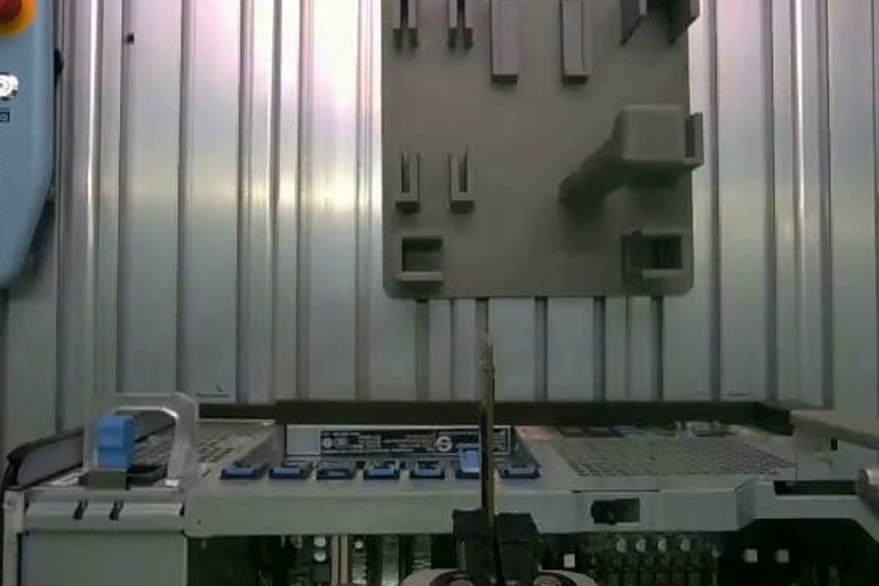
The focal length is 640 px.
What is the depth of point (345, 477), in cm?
27.4
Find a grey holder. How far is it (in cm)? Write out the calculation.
Position in the image: (543, 135)
Endpoints: (383, 134), (702, 130)
Apparent size = sqrt((702 - 383)^2 + (134 - 130)^2) = 319 px
True size ≈ 20.1 cm
Distance = focal length * true size / apparent size = 640 * 20.1 / 319 = 40.3 cm
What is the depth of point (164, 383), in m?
0.418
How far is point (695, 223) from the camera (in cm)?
43.2
